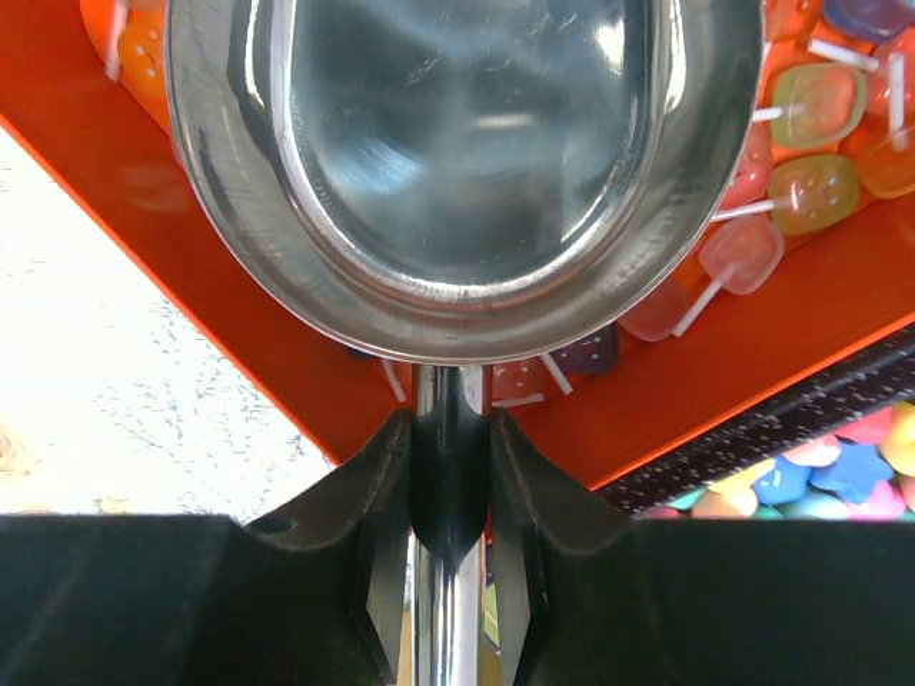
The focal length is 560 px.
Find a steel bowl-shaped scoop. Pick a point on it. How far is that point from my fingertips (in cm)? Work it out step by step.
Where the fingertips would meet: at (452, 421), depth ~ 14.9 cm
Steel bowl-shaped scoop: at (459, 182), depth ~ 10.9 cm
Ahead = object depth - fingertip depth = 10.9 - 14.9 = -4.0 cm
Right of the fingertips ~ 0.2 cm
Down from the fingertips ~ -5.1 cm
Distance = sqrt(ahead**2 + right**2 + down**2) = sqrt((-4.0)**2 + 0.2**2 + (-5.1)**2) = 6.5 cm
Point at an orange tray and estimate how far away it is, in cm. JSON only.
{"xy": [844, 286], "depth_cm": 14.0}
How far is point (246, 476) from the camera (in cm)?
21.9
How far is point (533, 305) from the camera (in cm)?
11.1
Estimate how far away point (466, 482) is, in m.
0.12
